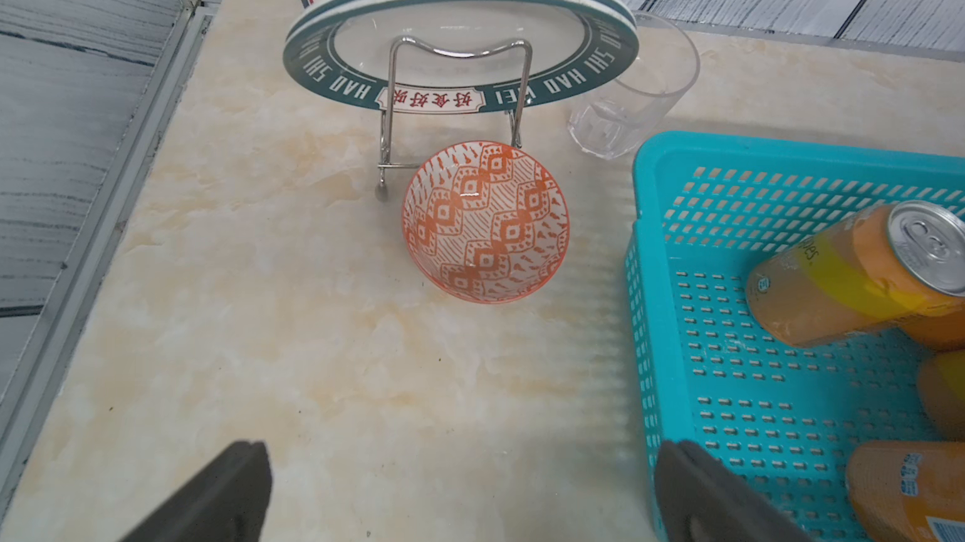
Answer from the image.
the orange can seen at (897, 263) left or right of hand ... right
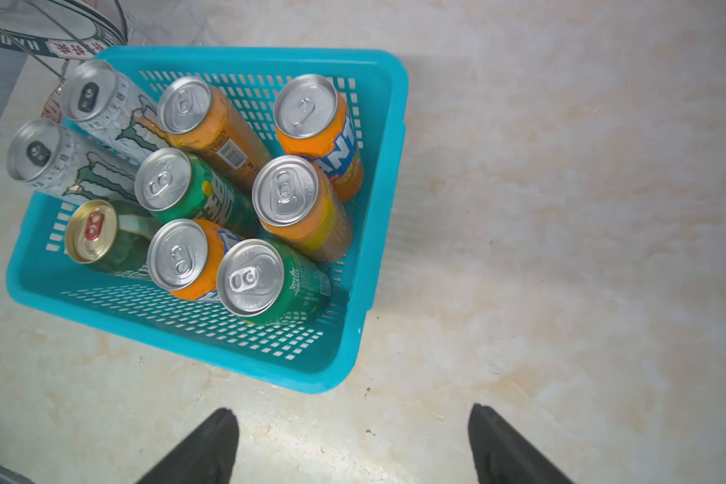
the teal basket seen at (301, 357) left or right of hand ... left
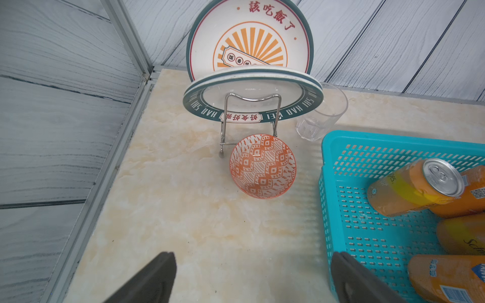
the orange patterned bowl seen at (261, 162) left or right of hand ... right
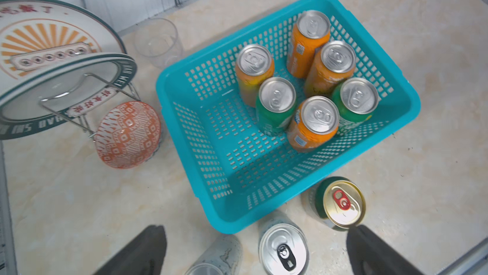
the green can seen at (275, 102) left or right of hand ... right
